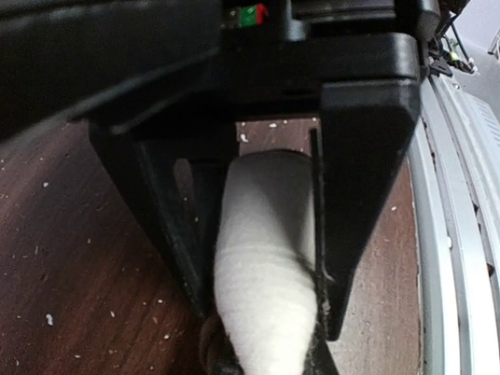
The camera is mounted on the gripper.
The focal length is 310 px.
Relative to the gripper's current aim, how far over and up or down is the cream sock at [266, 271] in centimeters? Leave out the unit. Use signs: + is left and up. (0.2, 3.2)
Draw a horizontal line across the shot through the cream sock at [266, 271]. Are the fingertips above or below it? below
